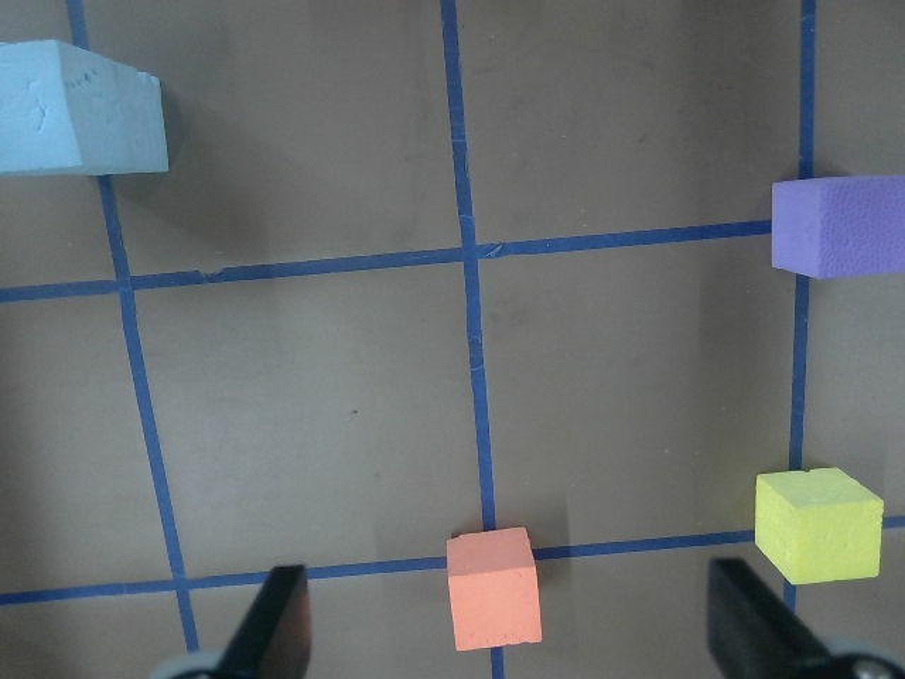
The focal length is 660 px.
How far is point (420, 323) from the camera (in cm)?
47.0
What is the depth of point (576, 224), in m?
0.456
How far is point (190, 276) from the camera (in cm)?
46.1
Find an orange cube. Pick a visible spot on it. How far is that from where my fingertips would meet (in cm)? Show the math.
Where the fingertips would meet: at (503, 576), depth: about 16.0 cm
Orange cube: at (491, 569), depth: about 45.3 cm
Forward = object depth - fingertip depth = 45.3 - 16.0 = 29.3 cm
Right of the fingertips: about 1.3 cm
Down from the fingertips: about 10.0 cm
Distance = sqrt(forward^2 + right^2 + down^2) = sqrt(29.3^2 + 1.3^2 + 10.0^2) = 31.0 cm
